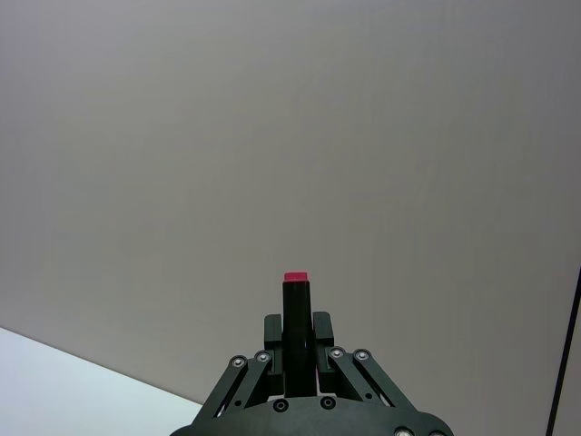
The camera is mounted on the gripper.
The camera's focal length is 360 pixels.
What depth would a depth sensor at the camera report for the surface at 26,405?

From the viewpoint of this photo, the surface at 26,405 is 42.8 cm away.

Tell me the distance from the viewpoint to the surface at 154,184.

The surface at 154,184 appears at a camera distance of 43.4 cm.

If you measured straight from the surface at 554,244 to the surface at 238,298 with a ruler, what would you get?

The distance from the surface at 554,244 to the surface at 238,298 is 31.0 cm.

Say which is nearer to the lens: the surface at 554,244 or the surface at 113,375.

Comparing the surface at 554,244 and the surface at 113,375, the smaller distance from the camera belongs to the surface at 554,244.

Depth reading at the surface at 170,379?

The estimated depth of the surface at 170,379 from the camera is 47.8 cm.

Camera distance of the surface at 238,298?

The surface at 238,298 is at a depth of 41.6 cm.

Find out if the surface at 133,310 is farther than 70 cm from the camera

No

